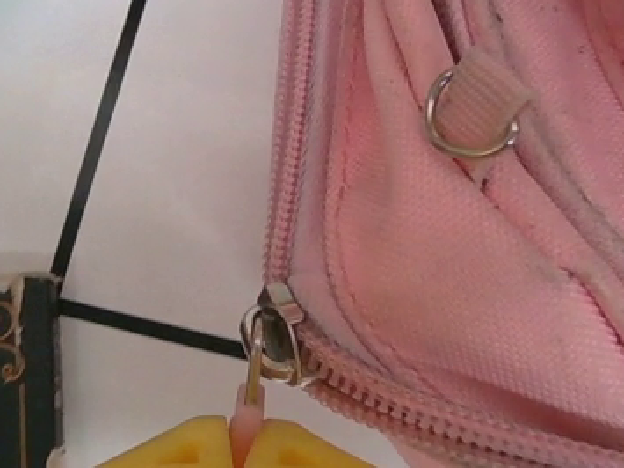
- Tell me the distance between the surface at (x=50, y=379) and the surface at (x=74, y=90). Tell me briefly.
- About 7.0 centimeters, straight-line.
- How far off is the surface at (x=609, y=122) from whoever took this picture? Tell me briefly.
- I'd estimate 15.1 centimeters.
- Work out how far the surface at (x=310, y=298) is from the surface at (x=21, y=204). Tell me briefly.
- Just about 7.4 centimeters.
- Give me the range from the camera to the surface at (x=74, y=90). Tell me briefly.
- Maybe 16.7 centimeters.
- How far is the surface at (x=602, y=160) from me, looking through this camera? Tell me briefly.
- Looks like 14.8 centimeters.
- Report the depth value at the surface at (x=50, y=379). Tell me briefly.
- Depth: 14.6 centimeters.
